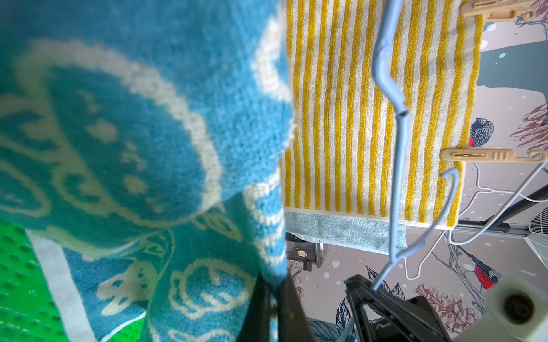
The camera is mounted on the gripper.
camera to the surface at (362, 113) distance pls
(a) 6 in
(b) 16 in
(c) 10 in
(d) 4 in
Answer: c
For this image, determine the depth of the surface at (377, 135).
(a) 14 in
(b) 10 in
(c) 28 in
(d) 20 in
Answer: b
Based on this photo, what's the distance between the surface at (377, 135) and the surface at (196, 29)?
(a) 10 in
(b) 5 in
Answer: a
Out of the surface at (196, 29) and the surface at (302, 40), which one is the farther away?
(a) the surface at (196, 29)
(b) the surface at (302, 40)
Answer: b
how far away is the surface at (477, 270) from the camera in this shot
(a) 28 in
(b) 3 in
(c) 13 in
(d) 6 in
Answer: a
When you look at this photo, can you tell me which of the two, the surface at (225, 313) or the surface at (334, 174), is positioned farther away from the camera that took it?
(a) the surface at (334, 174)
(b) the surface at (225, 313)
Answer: a
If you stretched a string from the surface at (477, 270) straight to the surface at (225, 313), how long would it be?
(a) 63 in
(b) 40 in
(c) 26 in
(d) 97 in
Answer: b
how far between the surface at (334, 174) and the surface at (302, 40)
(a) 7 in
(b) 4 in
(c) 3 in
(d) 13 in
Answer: a
